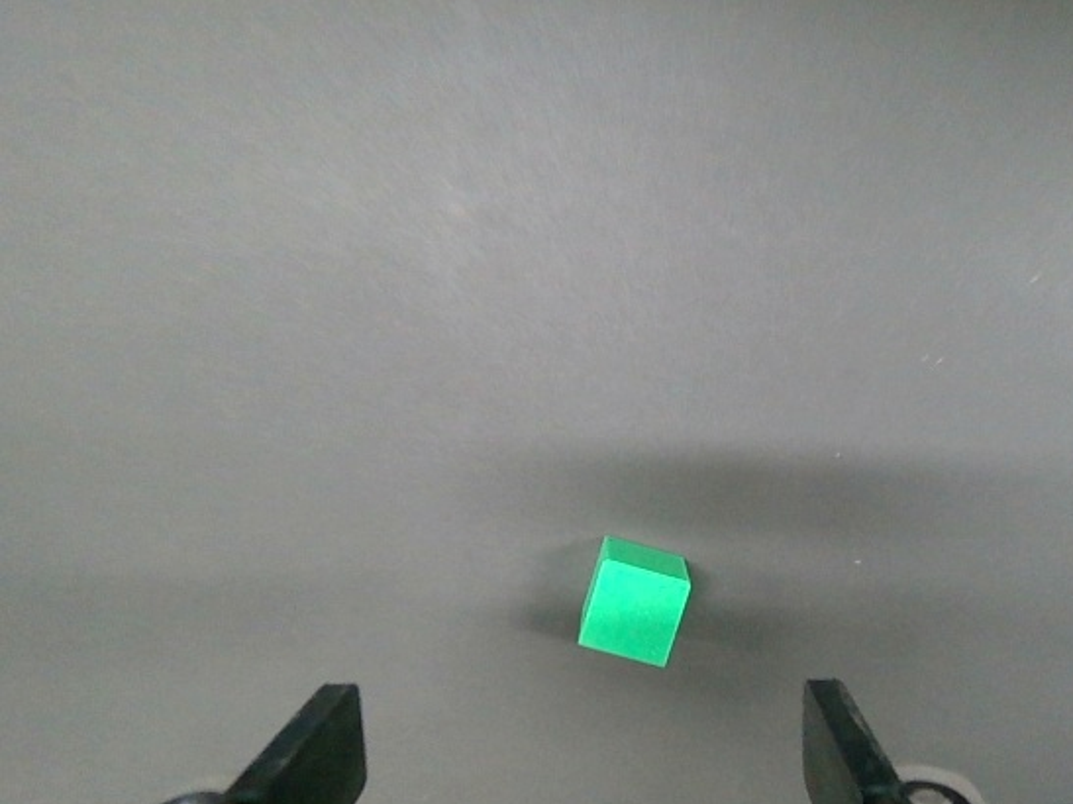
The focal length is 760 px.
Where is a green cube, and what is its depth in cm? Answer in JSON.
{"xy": [634, 601], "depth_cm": 28.1}
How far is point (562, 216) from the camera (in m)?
0.29
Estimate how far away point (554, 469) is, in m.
0.31
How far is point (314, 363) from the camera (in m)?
0.30
